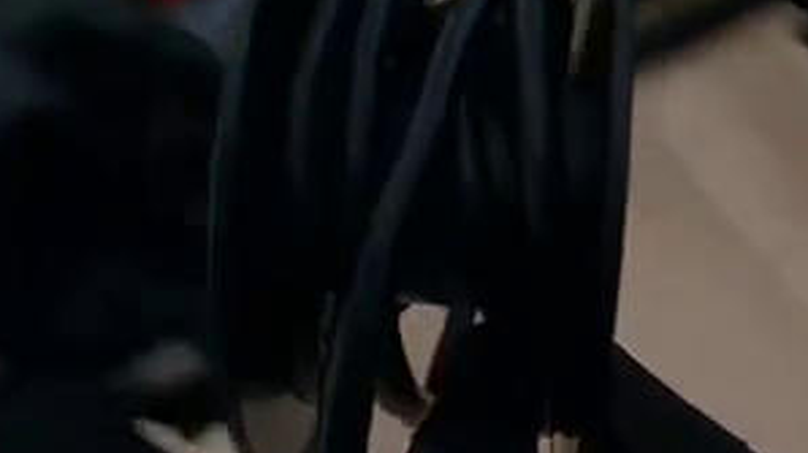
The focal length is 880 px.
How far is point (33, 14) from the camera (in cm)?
16.6
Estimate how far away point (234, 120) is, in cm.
9.2
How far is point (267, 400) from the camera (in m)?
0.100
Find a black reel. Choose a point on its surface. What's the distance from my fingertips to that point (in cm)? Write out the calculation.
Where the fingertips would meet: at (575, 375), depth ~ 11.0 cm
Black reel: at (424, 117), depth ~ 9.5 cm
Ahead = object depth - fingertip depth = 9.5 - 11.0 = -1.5 cm
Right of the fingertips ~ -1.8 cm
Down from the fingertips ~ -3.0 cm
Total distance = sqrt(ahead**2 + right**2 + down**2) = sqrt((-1.5)**2 + (-1.8)**2 + (-3.0)**2) = 3.8 cm
